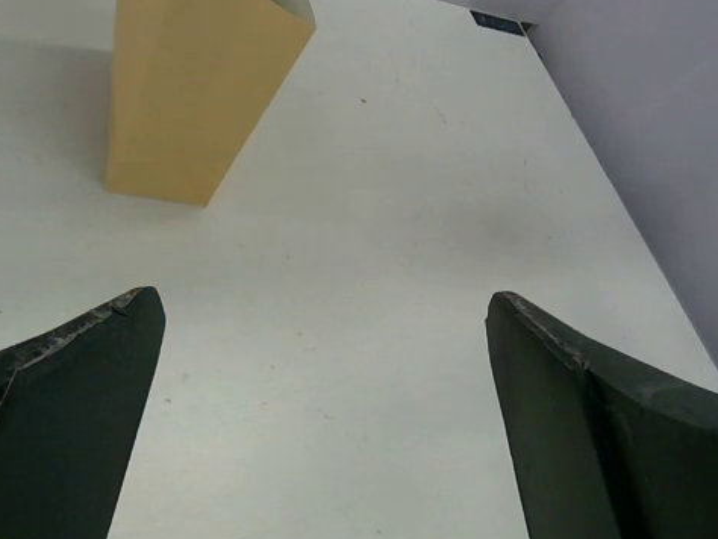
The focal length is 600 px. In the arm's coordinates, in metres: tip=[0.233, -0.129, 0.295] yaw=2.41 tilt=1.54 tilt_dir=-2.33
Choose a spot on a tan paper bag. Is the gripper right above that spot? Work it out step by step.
Tan paper bag: pixel (208, 47)
Where the gripper would land: (105, 516)
Offset right in the image ≈ -0.025 m, ignoring height (the point only appears right of the landing spot because of the viewpoint)
Offset up in the image ≈ 0.225 m
Image right, in the arm's axes = (cos(yaw), sin(yaw)) = (cos(2.41), sin(2.41)) = (-0.744, 0.668)
Image up, in the arm's axes = (-sin(yaw), cos(yaw)) = (-0.668, -0.744)
Move = offset right × image right + offset up × image up = -0.025 × (-0.744, 0.668) + 0.225 × (-0.668, -0.744) = (-0.132, -0.184) m
Target = tip + move = (0.233, -0.129) + (-0.132, -0.184) = (0.101, -0.313) m
Distance to move = √((-0.132)² + (-0.184)²) = 0.226 m
Lined up (within 0.02 m)? 0.226 ≥ 0.02, so no
